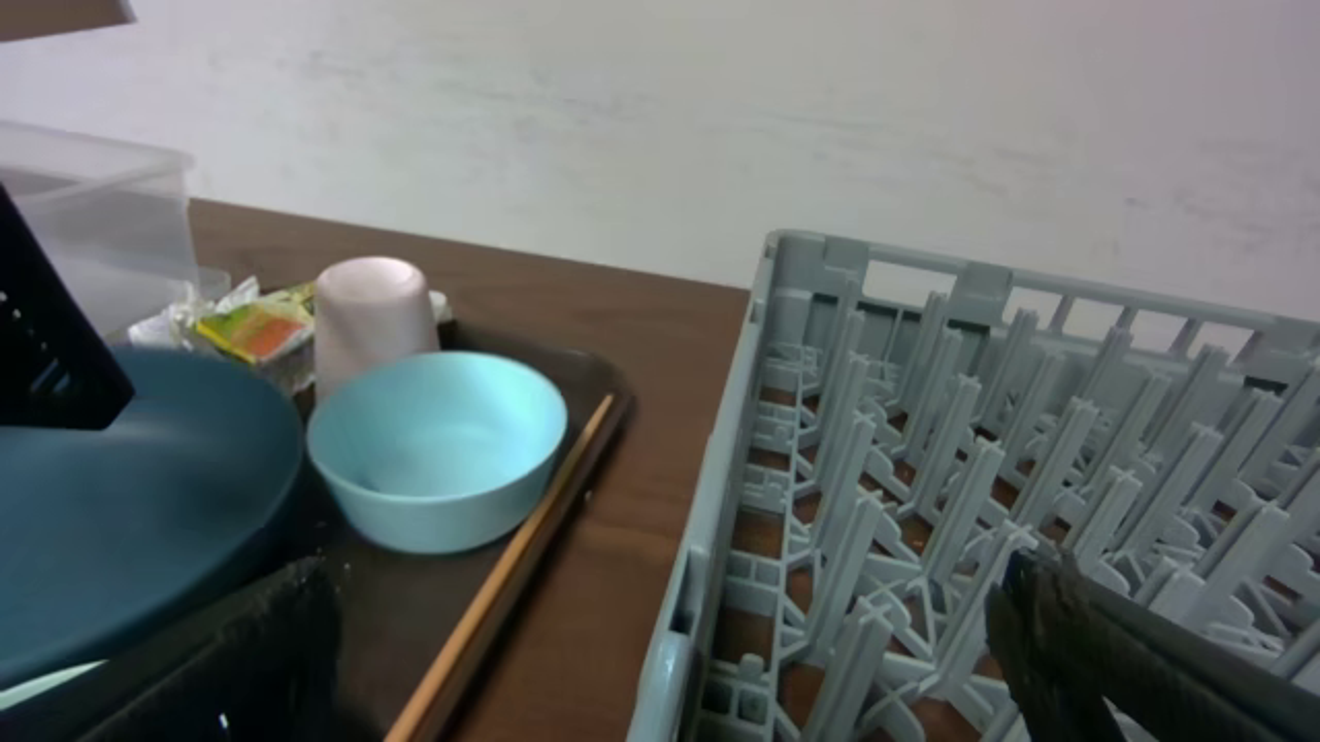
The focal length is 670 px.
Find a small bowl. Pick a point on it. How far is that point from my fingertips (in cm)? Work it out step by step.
Where the fingertips would meet: at (652, 613), depth ≈ 9.5 cm
Small bowl: at (438, 431), depth ≈ 37.2 cm
Forward = object depth − fingertip depth = 37.2 − 9.5 = 27.7 cm
Right of the fingertips ≈ -12.0 cm
Down from the fingertips ≈ 0.1 cm
Straight-line distance = √(forward² + right² + down²) = √(27.7² + (-12.0)² + 0.1²) = 30.2 cm
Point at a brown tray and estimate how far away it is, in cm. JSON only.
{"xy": [427, 604], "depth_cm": 28.0}
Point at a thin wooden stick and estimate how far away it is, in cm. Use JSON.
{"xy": [423, 710], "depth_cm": 23.8}
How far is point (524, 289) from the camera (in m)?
0.57
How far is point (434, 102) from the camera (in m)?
0.59
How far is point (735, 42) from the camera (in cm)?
52.3
